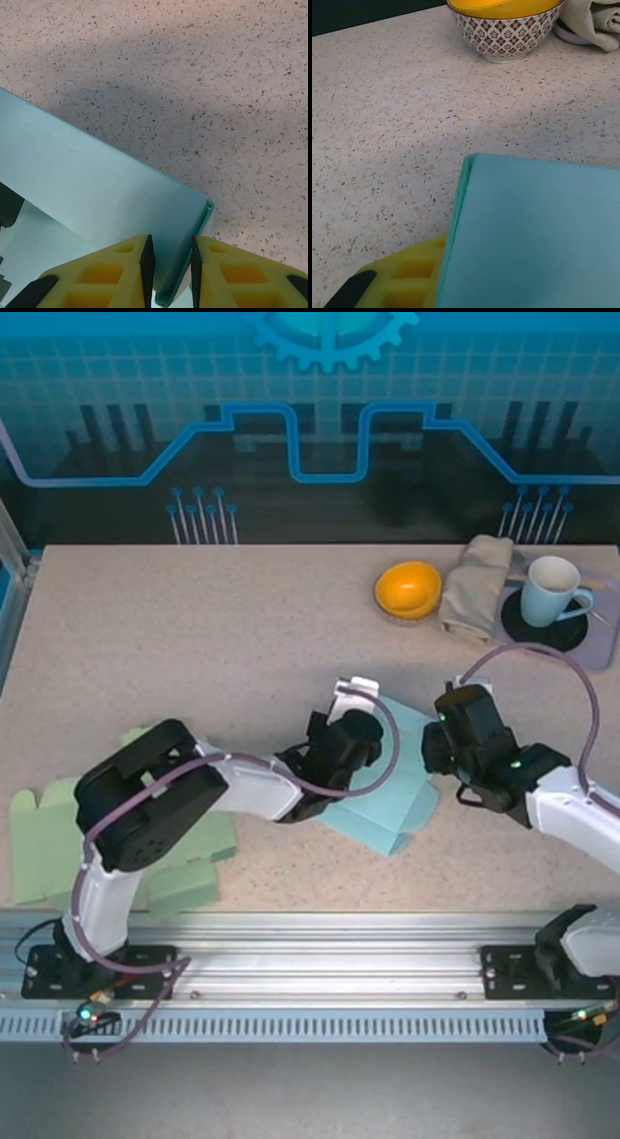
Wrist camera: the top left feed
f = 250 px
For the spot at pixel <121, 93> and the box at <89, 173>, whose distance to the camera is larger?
The spot at pixel <121, 93>
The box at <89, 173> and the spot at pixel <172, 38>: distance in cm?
18.3 cm
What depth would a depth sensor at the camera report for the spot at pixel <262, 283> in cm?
6.0 cm
